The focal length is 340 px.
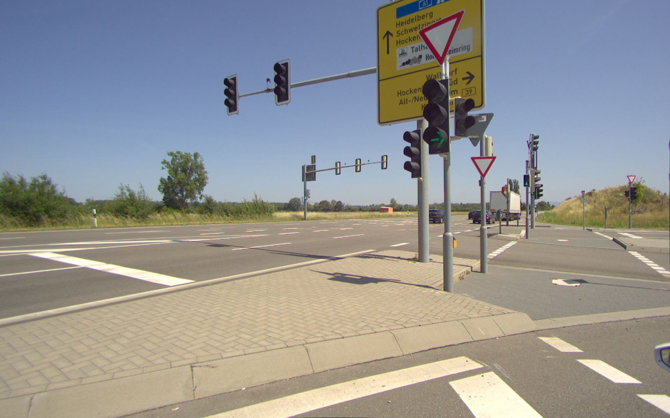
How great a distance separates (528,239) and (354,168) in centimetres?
2176

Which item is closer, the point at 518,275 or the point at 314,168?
the point at 518,275

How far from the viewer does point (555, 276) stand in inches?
300

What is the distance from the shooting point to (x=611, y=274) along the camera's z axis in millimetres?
7955

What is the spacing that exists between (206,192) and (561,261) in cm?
2913

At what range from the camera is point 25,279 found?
6305 millimetres

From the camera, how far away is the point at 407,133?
28.1ft

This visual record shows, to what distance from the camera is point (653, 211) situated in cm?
3740

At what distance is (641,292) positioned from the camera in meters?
6.26

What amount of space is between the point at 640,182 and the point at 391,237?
5086 cm

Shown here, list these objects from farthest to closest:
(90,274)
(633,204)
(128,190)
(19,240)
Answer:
(633,204)
(128,190)
(19,240)
(90,274)

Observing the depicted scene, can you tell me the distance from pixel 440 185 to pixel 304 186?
34.0 meters

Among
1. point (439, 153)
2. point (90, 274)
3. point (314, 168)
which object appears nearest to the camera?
point (439, 153)

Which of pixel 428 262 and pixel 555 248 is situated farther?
pixel 555 248

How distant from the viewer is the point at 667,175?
6731 millimetres

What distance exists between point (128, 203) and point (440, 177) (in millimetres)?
26469

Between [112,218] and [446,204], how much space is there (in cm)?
2412

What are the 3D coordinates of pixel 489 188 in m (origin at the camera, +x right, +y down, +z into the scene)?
(20.67, -2.94, 46.88)

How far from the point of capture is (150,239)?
43.4ft

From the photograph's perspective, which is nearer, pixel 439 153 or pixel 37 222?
pixel 439 153

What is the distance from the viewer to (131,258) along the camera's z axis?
8706mm

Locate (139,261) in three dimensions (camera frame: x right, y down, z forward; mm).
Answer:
(-4775, 1164, 8290)

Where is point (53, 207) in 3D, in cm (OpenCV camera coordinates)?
(-1722, -24, 2080)
